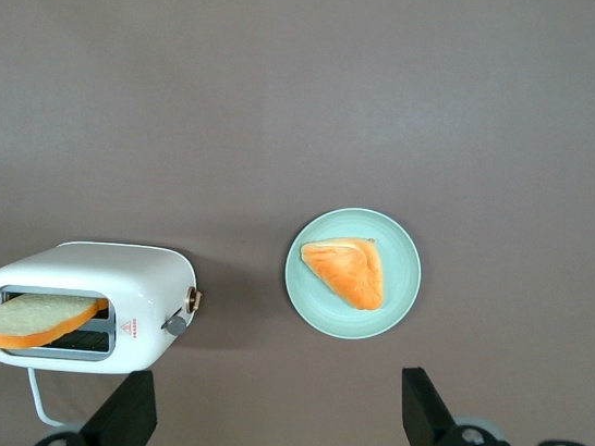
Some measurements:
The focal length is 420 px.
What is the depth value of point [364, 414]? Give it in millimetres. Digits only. 667
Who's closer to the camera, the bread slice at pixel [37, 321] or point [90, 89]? bread slice at pixel [37, 321]
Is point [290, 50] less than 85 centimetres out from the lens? Yes.
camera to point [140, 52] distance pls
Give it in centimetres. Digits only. 60.8
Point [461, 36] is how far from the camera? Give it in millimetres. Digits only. 583
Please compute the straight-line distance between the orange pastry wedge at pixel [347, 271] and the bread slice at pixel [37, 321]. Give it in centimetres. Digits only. 37.9
